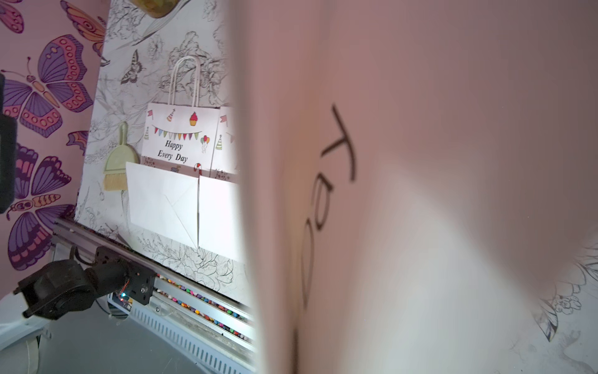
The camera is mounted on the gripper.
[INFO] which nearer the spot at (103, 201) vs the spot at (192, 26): The spot at (192, 26)
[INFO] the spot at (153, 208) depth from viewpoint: 463 millimeters
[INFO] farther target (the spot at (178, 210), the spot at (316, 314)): The spot at (178, 210)
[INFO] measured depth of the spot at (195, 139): 442 millimeters
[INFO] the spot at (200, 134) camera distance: 437 millimeters
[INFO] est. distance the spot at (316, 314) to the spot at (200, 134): 381 millimeters
